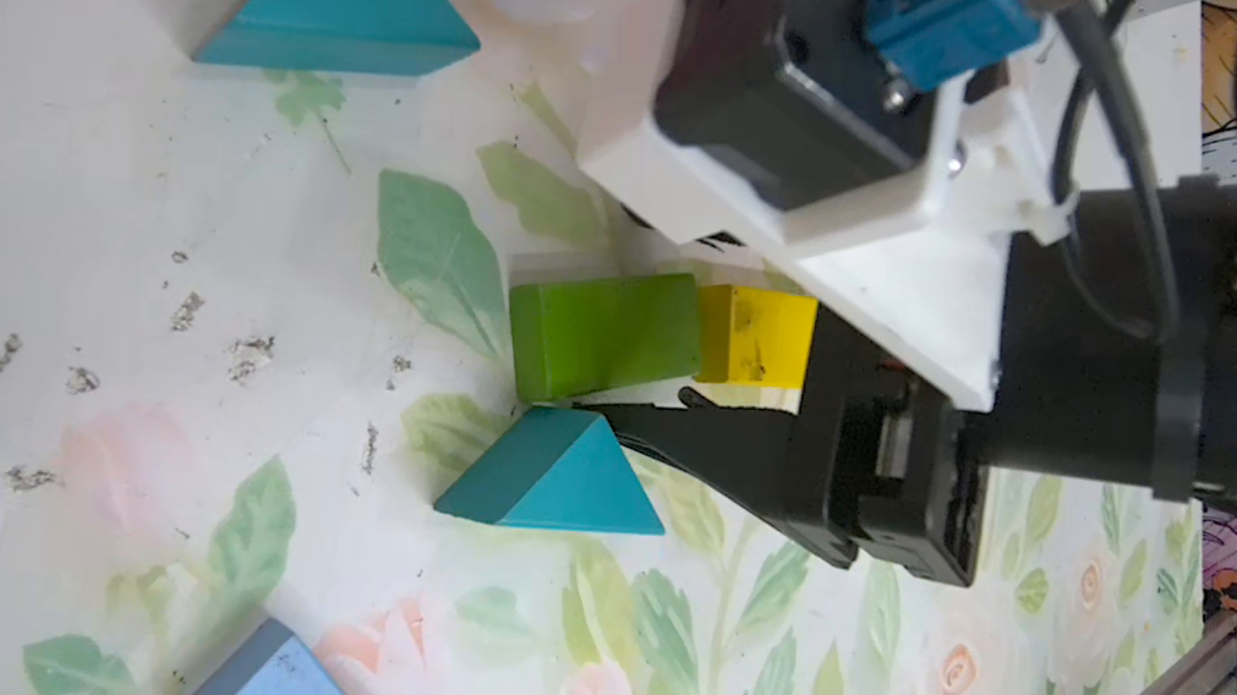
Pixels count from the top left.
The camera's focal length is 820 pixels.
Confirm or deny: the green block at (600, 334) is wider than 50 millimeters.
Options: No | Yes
No
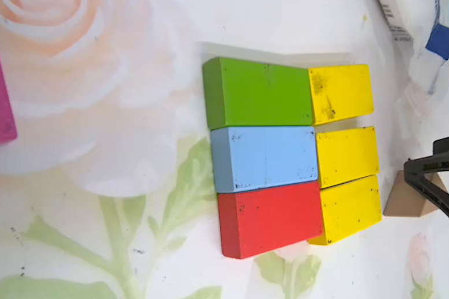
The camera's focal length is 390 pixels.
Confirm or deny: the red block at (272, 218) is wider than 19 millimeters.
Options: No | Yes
Yes
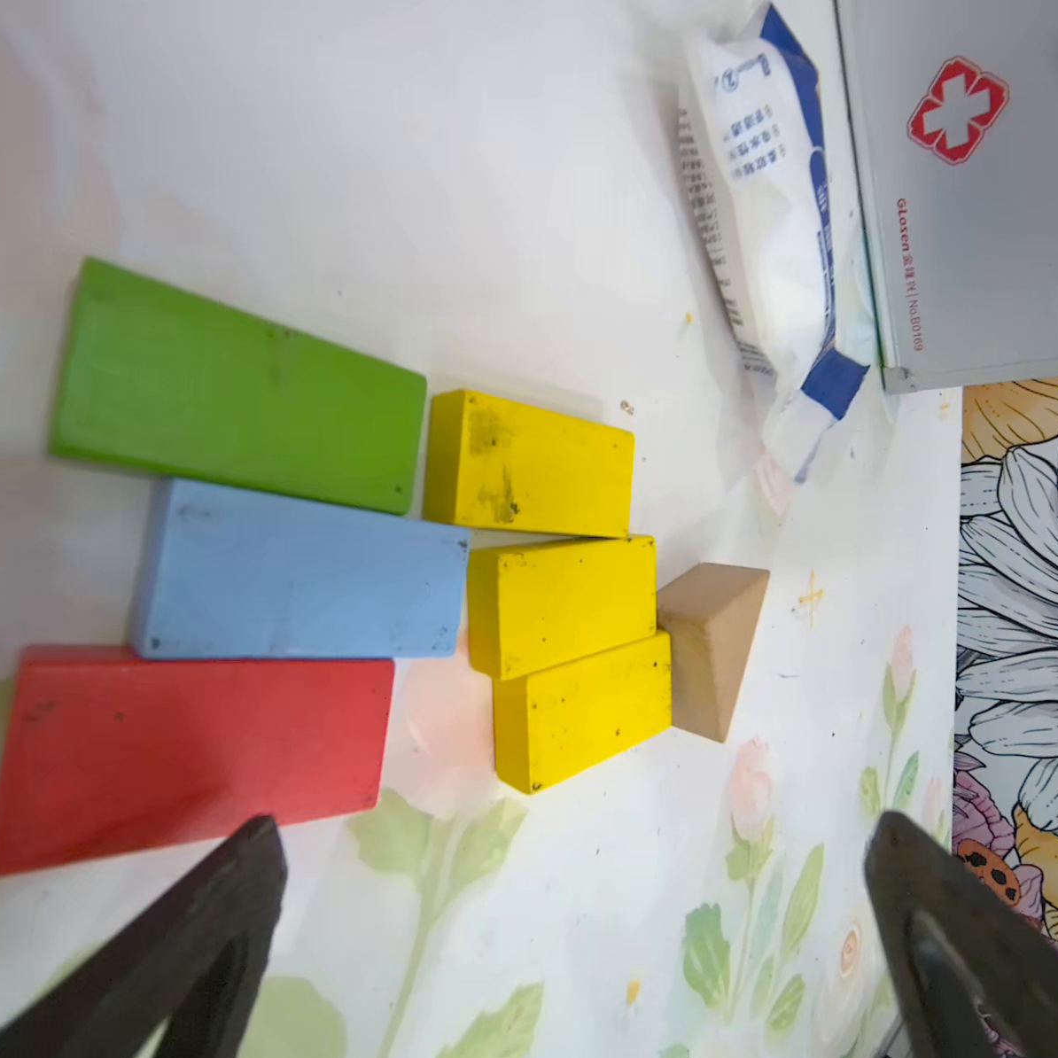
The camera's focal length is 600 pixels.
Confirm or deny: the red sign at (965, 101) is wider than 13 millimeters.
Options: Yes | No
Yes
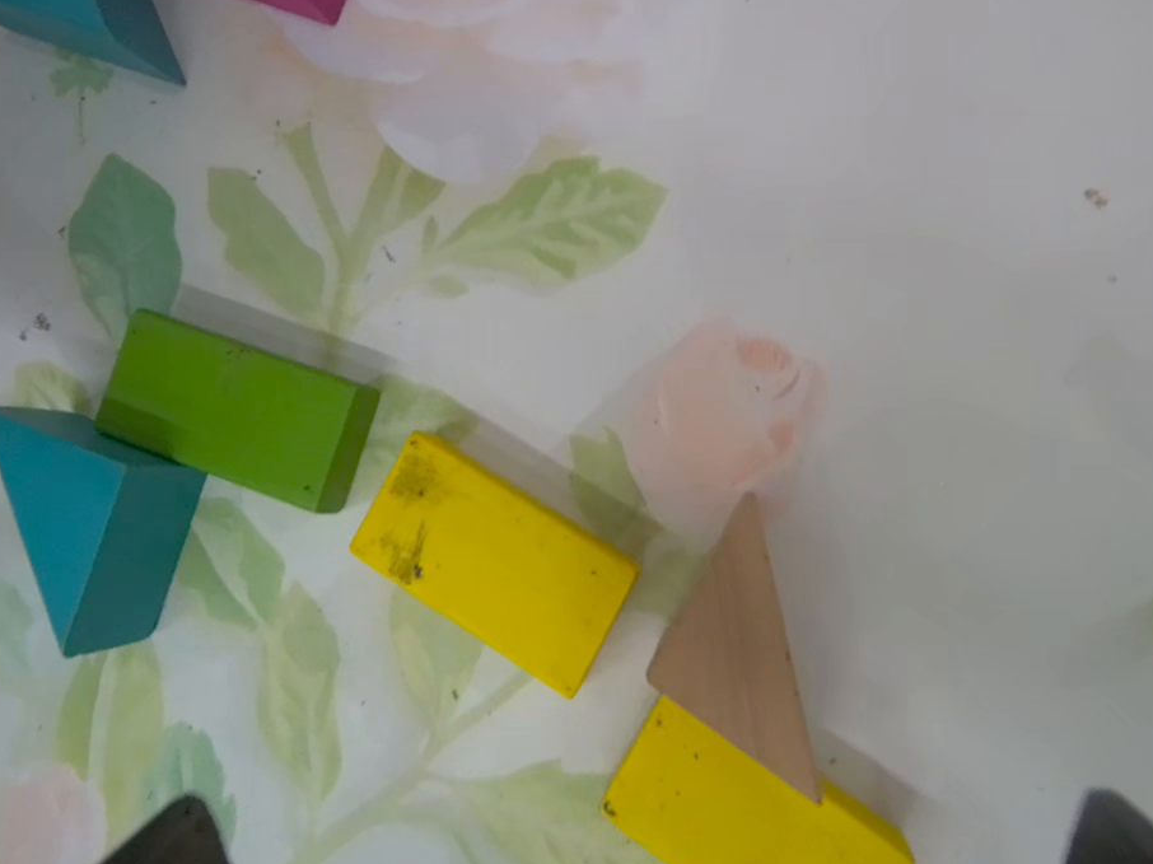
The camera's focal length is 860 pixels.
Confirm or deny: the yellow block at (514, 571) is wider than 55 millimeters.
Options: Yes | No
No
